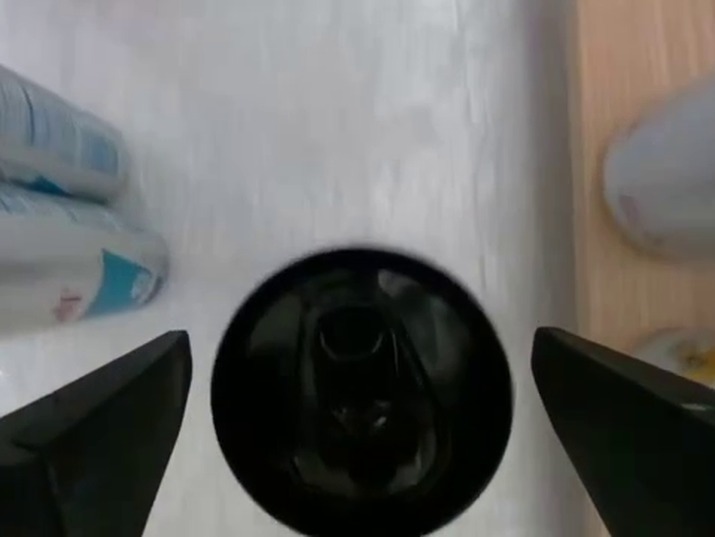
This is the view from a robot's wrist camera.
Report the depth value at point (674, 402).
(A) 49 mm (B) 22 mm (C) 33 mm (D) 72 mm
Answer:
D
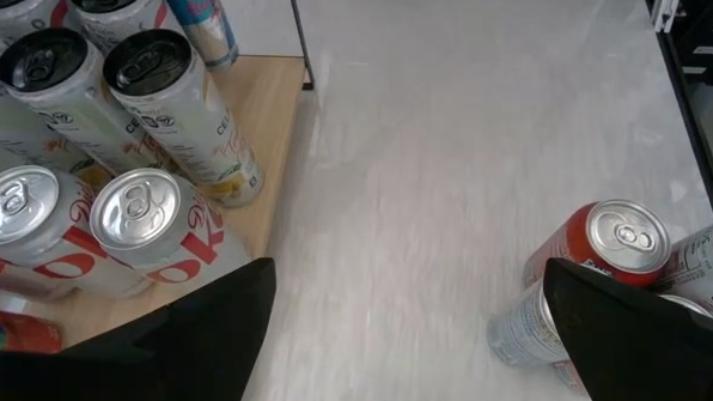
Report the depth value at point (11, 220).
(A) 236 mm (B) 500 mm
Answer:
A
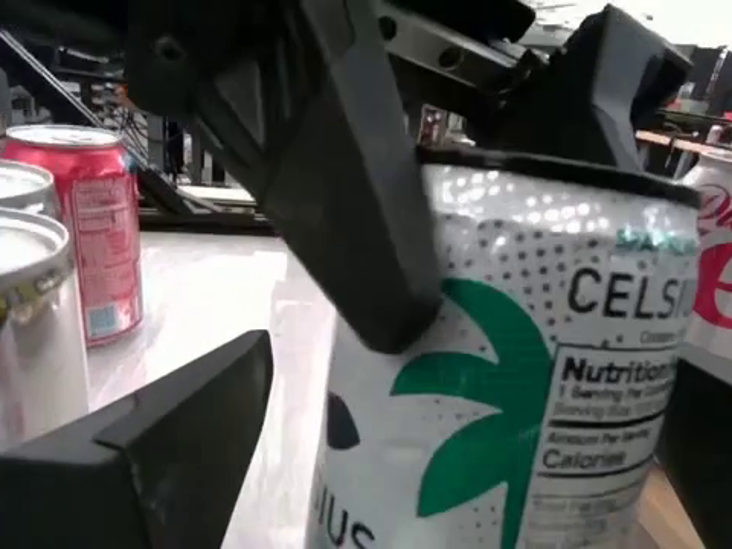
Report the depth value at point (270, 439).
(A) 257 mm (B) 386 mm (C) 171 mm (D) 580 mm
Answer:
A
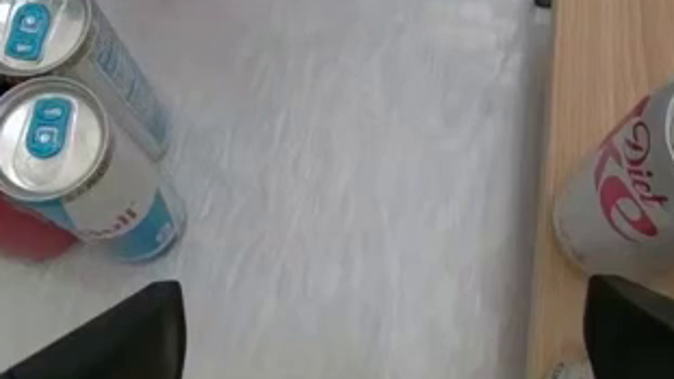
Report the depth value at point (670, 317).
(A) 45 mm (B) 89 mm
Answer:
B
